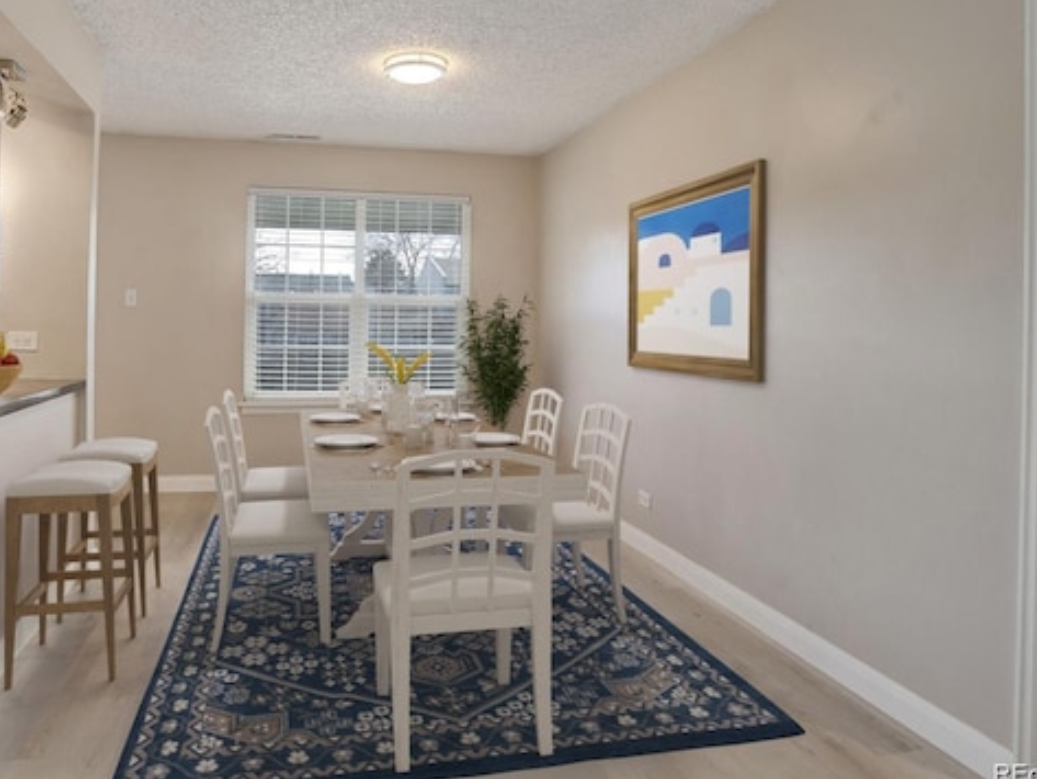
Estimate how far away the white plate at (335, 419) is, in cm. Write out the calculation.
Opposite edges: (308, 418), (361, 417)
Physical span ~ 26.2 cm
Span in the image = sqrt((361 - 308)**2 + (418 - 417)**2) = 53 px
Focal length ~ 720 px
Distance from the camera = focal length * physical span / span in the image = 720 * 26.2 / 53 = 355.9 cm
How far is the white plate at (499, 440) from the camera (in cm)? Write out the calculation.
Opposite edges: (471, 439), (521, 439)
Physical span ~ 20.9 cm
Span in the image = 521 - 471 = 50 px
Distance from the camera = focal length * physical span / span in the image = 720 * 20.9 / 50 = 301.0 cm
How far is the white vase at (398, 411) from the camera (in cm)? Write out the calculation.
Opposite edges: (398, 384), (398, 434)
Physical span ~ 22.4 cm
Span in the image = 434 - 384 = 50 px
Distance from the camera = focal length * physical span / span in the image = 720 * 22.4 / 50 = 322.6 cm
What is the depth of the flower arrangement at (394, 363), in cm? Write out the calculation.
Opposite edges: (367, 347), (430, 357)
Physical span ~ 29.4 cm
Span in the image = sqrt((430 - 367)**2 + (357 - 347)**2) = 64 px
Distance from the camera = focal length * physical span / span in the image = 720 * 29.4 / 64 = 330.8 cm
